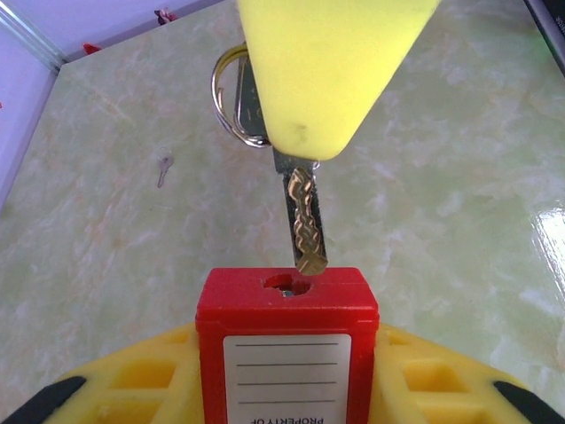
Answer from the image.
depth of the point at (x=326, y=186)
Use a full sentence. The z-distance from the camera to the point at (x=326, y=186) is 330 mm.
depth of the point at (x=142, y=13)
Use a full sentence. The z-distance from the camera to the point at (x=142, y=13) is 613 mm.
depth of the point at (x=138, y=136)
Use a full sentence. The z-distance from the camera to the point at (x=138, y=136) is 472 mm.
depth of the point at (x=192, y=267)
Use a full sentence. The z-distance from the camera to the point at (x=192, y=267) is 345 mm.
